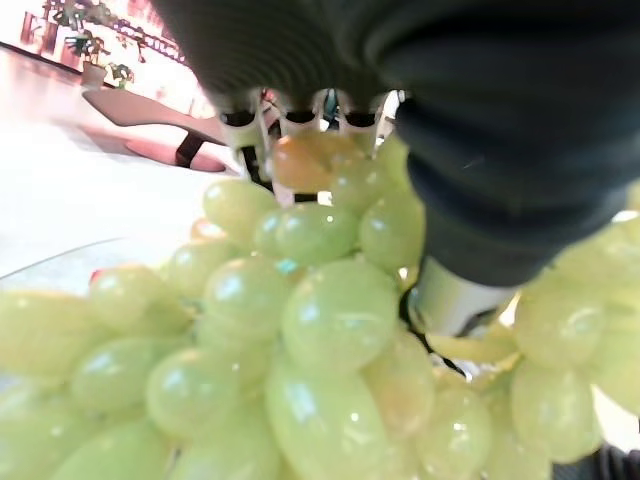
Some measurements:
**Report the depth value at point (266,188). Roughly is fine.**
Its depth is about 13 cm.

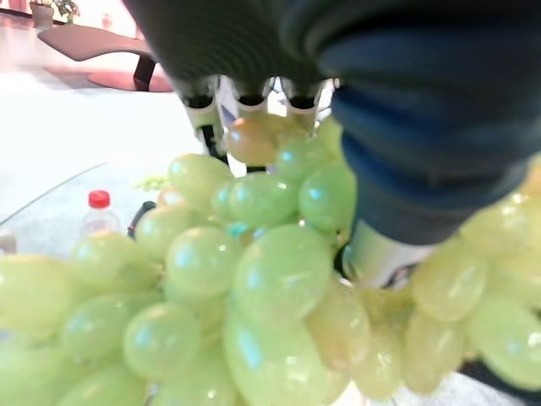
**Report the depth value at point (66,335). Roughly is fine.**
Its depth is about 8 cm.

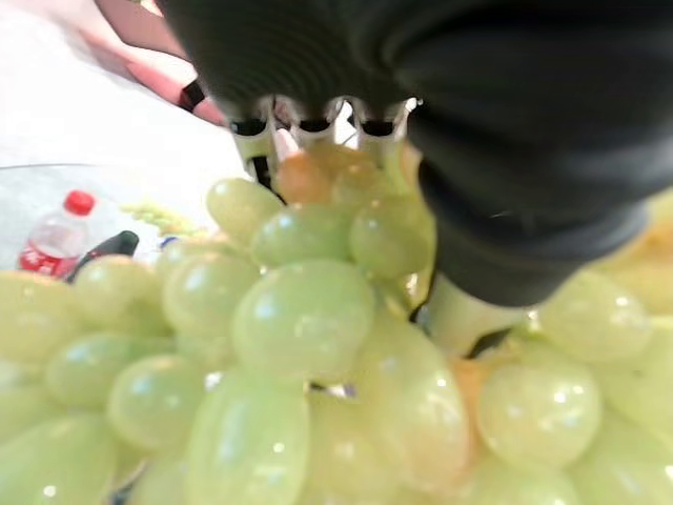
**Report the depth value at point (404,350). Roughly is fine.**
Its depth is about 8 cm.

